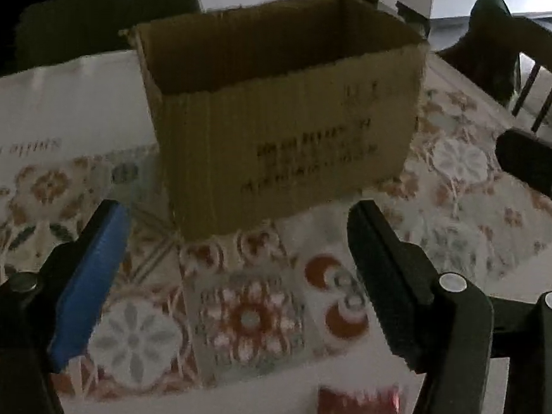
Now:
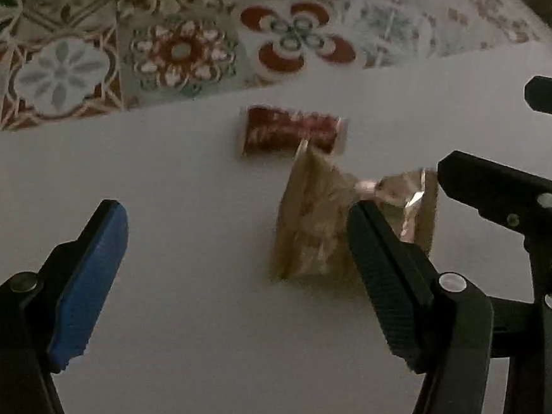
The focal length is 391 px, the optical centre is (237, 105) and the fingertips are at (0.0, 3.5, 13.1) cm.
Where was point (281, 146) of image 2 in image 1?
out of view
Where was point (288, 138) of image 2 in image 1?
out of view
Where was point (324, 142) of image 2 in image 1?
out of view
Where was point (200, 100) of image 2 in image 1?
[273, 377]
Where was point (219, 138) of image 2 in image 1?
out of view
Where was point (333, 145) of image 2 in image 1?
out of view
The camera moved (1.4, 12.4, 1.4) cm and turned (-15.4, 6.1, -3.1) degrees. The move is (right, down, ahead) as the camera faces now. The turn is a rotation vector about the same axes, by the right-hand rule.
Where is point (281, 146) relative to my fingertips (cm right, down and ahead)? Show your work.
Match in image 1: out of view, so can't triangulate
Depth ≈ 21.4 cm
Right of the camera = (x - centre x) × depth / focal length = (281 - 237) × 21.4 / 391 = 2.4 cm
Down from the camera = (y - centre y) × depth / focal length = (146 - 105) × 21.4 / 391 = 2.2 cm
Offset = (right, down, depth) - fingertips = (2.4, 2.2, 21.4) - (0.0, 3.5, 13.1) = (2.4, -1.3, 8.3) cm
Would the fingertips close on that exact spot? no
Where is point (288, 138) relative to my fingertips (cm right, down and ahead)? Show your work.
Match in image 1: out of view, so can't triangulate
Depth ≈ 21.1 cm
Right of the camera = (x - centre x) × depth / focal length = (288 - 237) × 21.1 / 391 = 2.8 cm
Down from the camera = (y - centre y) × depth / focal length = (138 - 105) × 21.1 / 391 = 1.8 cm
Offset = (right, down, depth) - fingertips = (2.8, 1.8, 21.1) - (0.0, 3.5, 13.1) = (2.8, -1.7, 8.0) cm
Would the fingertips close on that exact spot? no
